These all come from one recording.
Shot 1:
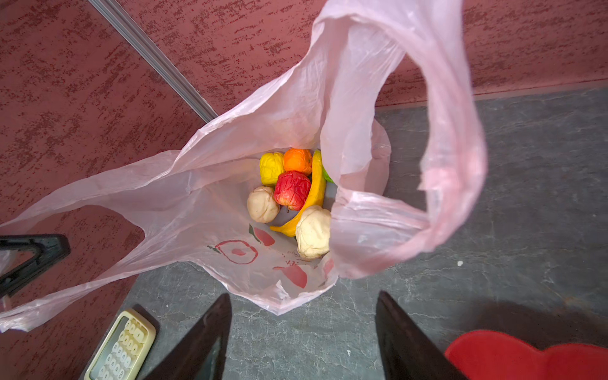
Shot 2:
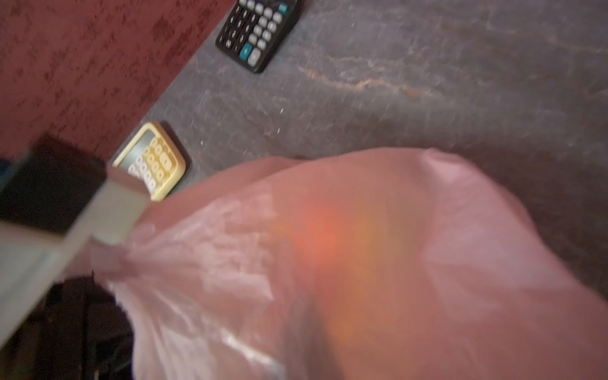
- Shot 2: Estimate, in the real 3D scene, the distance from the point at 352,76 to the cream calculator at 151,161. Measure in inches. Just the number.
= 13.0
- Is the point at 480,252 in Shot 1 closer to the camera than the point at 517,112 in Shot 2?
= no
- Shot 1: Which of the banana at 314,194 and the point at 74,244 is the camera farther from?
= point at 74,244
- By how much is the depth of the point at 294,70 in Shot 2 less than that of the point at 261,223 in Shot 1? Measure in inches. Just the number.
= 2.0
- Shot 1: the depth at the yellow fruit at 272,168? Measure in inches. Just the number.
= 15.4
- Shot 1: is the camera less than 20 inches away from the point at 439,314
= yes
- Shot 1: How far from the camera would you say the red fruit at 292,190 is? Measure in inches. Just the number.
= 13.9
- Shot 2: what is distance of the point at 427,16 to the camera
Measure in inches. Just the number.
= 10.5
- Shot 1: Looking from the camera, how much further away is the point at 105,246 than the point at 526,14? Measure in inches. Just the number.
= 9.2
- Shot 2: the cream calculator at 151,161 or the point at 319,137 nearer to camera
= point at 319,137
